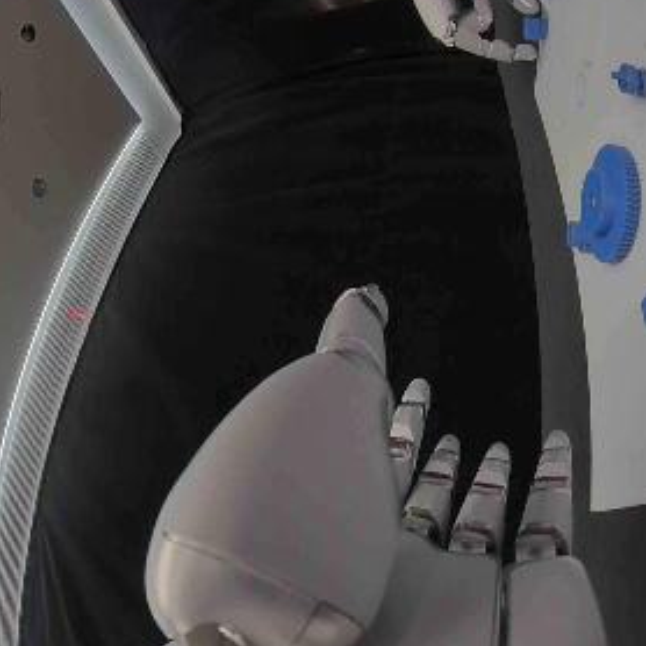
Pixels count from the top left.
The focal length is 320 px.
the depth at the gear near (605, 203)? No need to be exact. 13cm
Straight-line distance, pixel (528, 461) to the gear near (605, 203)? No need to be exact. 41cm
What distance is there between pixel (96, 275) and pixel (586, 277)? No need to be exact. 173cm
Can you tell how far pixel (270, 10) is from the camera? No need to be exact. 113cm
Between pixel (221, 3) and pixel (586, 277), what's closest to the camera? pixel (586, 277)
Can you tell if pixel (117, 517) is closer to the camera than pixel (263, 115)? Yes or no? yes
